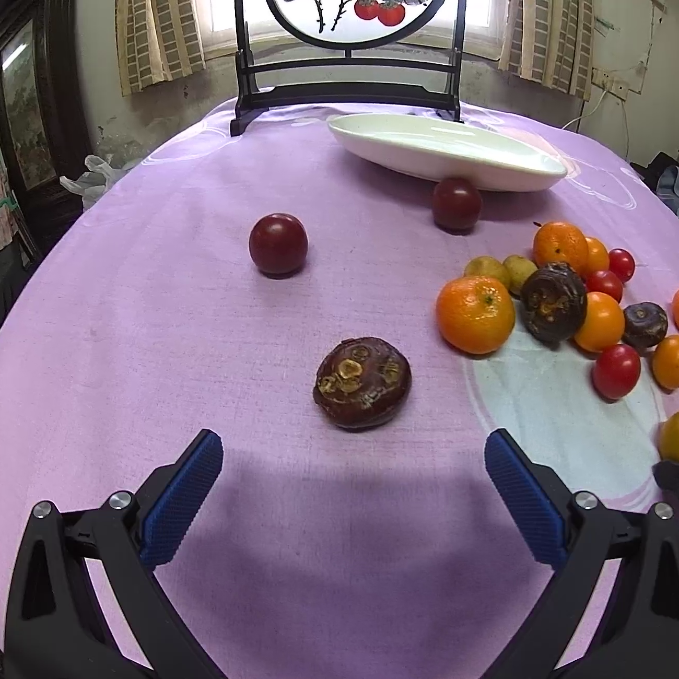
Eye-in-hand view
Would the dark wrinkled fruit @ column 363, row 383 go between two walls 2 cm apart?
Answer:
No
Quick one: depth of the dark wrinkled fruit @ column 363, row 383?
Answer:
130 mm
